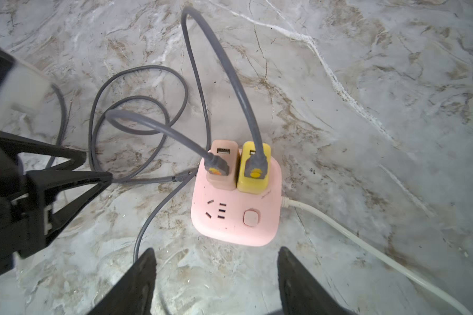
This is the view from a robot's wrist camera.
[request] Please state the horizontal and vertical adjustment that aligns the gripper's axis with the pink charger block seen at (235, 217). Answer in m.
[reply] 0.019 metres to the right; 0.053 metres down
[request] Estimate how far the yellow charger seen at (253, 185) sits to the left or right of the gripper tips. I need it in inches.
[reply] 1.2 inches to the right
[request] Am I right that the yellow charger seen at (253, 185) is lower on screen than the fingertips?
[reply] no
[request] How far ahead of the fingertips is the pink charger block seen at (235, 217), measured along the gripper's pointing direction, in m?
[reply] roughly 0.082 metres
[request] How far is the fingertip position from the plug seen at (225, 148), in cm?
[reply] roughly 9.2 centimetres
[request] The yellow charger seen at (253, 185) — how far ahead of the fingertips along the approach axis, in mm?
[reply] roughly 66 millimetres
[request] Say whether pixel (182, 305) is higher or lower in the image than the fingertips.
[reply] lower
